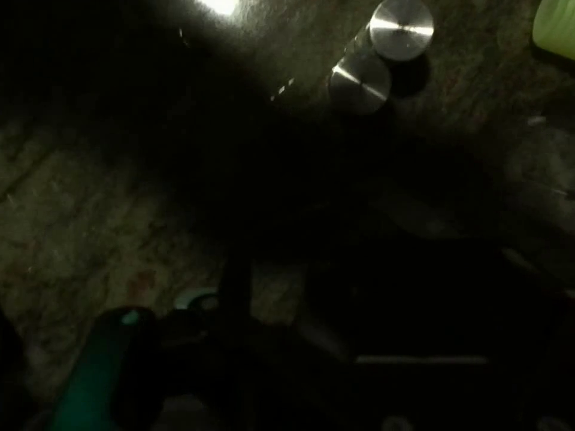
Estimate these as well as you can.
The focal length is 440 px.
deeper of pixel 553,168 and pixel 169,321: Pixel 553,168
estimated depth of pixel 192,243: 43.8 cm
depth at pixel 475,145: 40.8 cm
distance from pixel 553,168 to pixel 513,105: 7.3 cm
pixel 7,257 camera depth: 44.4 cm
